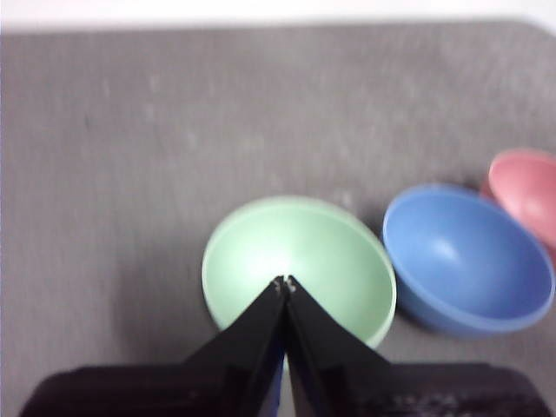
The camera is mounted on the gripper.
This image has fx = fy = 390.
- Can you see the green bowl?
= yes
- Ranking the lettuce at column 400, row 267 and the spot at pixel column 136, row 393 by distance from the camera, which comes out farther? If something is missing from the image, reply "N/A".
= N/A
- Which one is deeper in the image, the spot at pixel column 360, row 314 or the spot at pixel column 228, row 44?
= spot at pixel column 228, row 44
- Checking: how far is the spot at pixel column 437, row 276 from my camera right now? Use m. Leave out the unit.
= 0.402
